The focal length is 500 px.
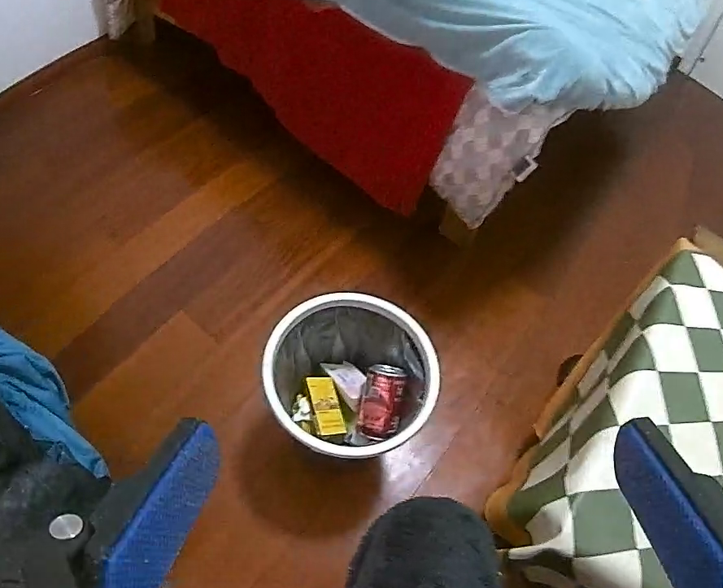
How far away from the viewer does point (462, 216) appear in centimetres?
101.6

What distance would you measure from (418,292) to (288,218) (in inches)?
14.42

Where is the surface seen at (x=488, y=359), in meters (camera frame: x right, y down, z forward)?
(0.274, 0.143, 1.050)

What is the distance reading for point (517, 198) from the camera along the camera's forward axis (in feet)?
4.412

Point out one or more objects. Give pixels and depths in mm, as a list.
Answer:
- checked cloth [695, 394]: 550 mm
- red can [382, 402]: 762 mm
- yellow box [327, 403]: 816 mm

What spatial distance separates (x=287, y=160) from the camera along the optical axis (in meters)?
1.312

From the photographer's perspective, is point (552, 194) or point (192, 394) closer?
point (192, 394)

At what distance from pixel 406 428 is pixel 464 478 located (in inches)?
10.29

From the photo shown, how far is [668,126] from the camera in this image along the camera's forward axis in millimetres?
1782

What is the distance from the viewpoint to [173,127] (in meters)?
1.341

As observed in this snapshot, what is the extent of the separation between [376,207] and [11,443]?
3.220 ft

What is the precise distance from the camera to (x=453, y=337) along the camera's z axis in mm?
1069

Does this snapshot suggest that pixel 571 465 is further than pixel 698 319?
No

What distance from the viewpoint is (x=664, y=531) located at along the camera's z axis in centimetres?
7.7

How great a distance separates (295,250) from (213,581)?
0.734 meters

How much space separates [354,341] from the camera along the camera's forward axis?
2.716 feet

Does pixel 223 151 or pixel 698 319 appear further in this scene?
pixel 223 151

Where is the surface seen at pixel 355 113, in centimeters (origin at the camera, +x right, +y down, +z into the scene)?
(-1.8, -39.7, 104.8)
